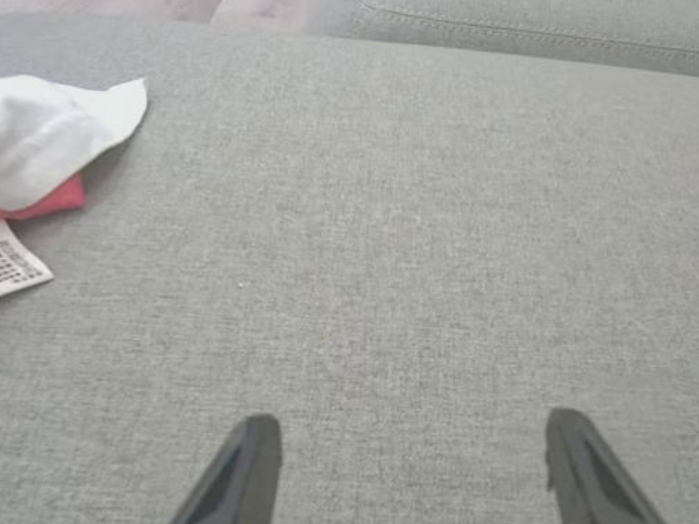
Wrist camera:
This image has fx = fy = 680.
Query: Between point 29,447 and point 592,43, which is nearer the lens?
Result: point 29,447
Query: the camera and point 410,124 less than 20 cm apart?
Result: no
Query: Tell me how far into the scene point 430,430 sits, measured from the camera. (Unit: centimetres) Digits only.
Result: 17.1
Query: depth check: point 177,168 vs point 159,272, which is farther
Result: point 177,168
